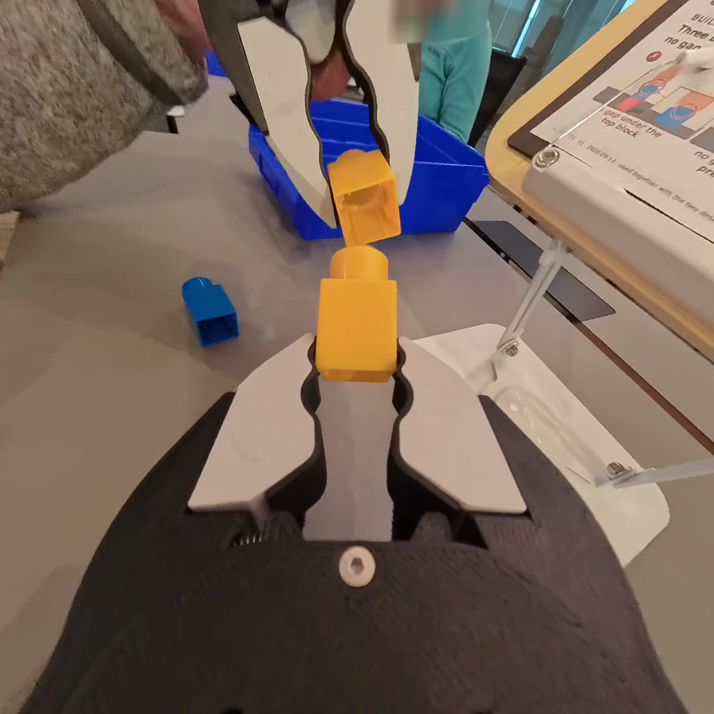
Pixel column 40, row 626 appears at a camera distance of 138 millimetres.
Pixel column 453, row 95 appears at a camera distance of 936 millimetres.
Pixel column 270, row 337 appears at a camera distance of 273 millimetres.
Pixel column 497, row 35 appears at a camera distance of 4243 millimetres.
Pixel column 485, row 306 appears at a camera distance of 380 millimetres.
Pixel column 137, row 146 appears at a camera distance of 439 millimetres.
